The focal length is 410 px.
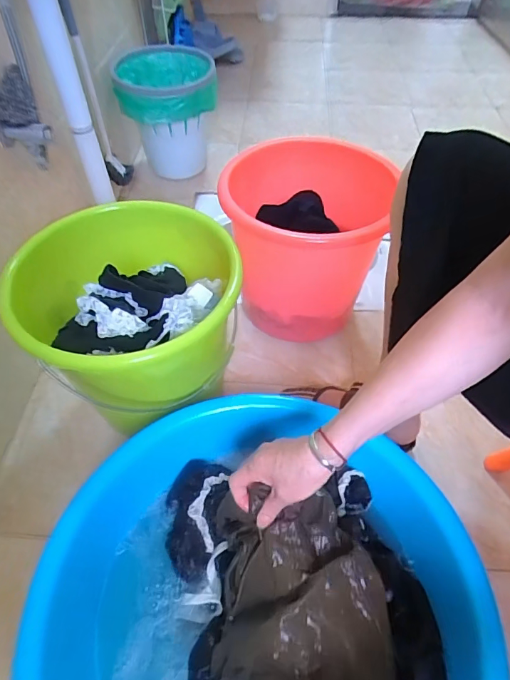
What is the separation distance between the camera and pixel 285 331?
826mm

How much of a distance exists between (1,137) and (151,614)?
736 millimetres

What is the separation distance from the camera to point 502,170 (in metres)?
0.42

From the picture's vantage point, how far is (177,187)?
124.0cm

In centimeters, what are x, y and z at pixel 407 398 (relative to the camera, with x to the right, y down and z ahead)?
(14.6, 5.6, 39.5)

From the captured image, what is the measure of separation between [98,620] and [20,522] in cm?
22.7

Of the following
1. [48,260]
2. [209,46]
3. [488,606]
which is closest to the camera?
[488,606]

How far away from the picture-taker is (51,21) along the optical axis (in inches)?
27.15

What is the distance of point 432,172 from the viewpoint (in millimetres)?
428

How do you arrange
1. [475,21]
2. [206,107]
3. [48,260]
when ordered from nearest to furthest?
[48,260] < [206,107] < [475,21]

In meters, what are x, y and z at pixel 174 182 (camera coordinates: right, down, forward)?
(-0.240, -0.465, 1.222)

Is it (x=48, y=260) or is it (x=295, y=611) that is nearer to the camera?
(x=295, y=611)

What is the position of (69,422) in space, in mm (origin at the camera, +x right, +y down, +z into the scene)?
(-337, 150, 750)

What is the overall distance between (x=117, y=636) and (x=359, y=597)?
0.31 metres

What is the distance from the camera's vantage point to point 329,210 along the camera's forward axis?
2.958ft

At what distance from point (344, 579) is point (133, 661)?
0.28 meters

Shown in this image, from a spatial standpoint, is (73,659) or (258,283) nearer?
(73,659)

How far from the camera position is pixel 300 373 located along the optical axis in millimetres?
826

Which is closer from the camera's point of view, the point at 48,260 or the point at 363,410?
the point at 363,410

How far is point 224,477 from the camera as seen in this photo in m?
0.60

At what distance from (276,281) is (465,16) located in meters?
2.44

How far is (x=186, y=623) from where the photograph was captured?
0.52 metres

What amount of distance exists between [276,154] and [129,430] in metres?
0.57
